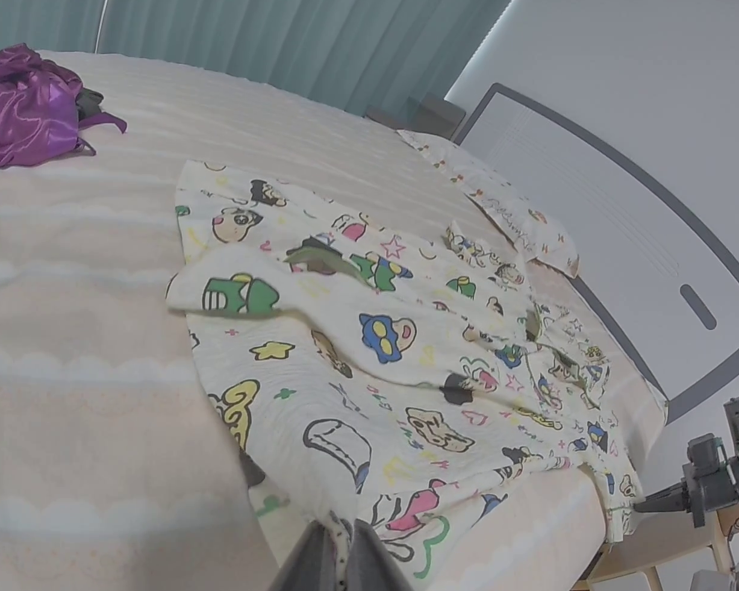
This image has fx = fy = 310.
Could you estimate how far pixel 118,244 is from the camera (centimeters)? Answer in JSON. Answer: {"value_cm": 19.1}
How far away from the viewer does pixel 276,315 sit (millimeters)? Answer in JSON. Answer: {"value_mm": 175}
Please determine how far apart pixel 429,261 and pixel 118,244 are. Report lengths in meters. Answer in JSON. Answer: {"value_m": 0.318}
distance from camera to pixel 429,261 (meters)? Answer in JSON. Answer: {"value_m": 0.379}
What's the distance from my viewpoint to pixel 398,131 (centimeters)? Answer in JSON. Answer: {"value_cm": 115.8}
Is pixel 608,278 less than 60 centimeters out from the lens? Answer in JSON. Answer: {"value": false}
